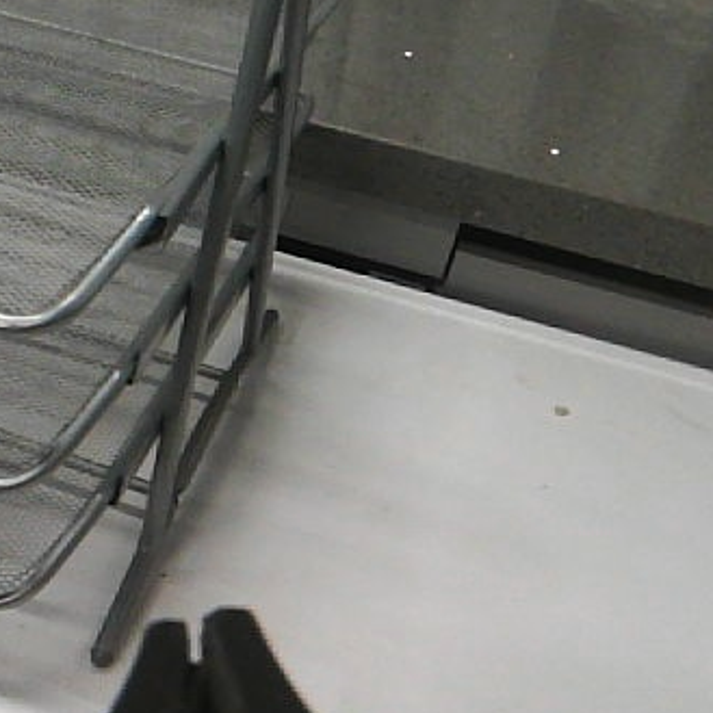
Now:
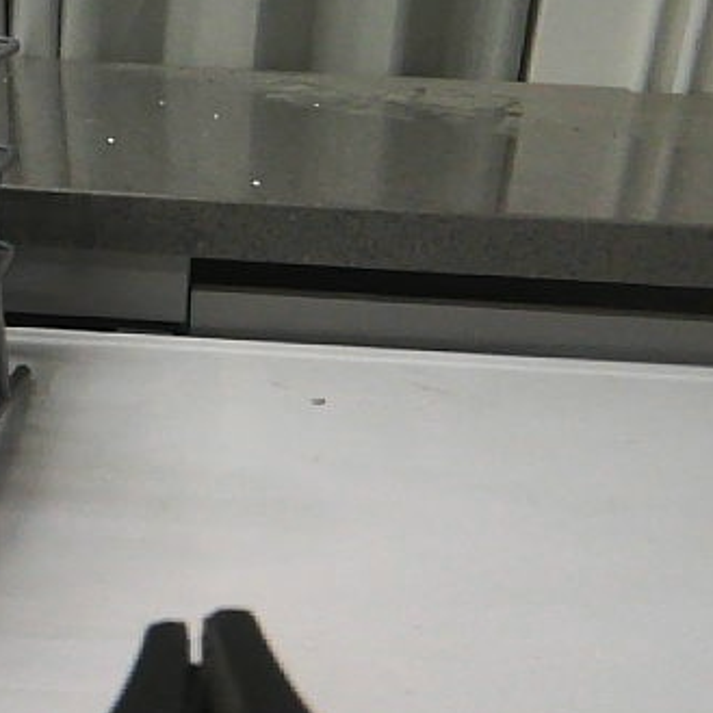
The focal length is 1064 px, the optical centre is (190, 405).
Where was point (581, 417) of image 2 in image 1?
out of view
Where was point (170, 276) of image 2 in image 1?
[437, 231]
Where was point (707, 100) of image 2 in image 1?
out of view
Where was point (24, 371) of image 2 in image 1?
[273, 316]
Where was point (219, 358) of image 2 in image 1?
[468, 333]
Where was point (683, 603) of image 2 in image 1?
out of view
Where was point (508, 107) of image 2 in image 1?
out of view
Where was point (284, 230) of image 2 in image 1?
[573, 218]
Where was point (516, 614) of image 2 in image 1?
out of view
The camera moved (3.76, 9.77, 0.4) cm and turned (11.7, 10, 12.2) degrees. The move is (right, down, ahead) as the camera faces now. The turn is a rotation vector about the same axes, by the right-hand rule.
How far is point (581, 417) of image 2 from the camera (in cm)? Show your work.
In image 1: out of view, so can't triangulate
Depth by eye ≈ 61.8 cm
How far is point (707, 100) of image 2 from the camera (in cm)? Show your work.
In image 1: out of view, so can't triangulate
Depth by eye ≈ 111.8 cm
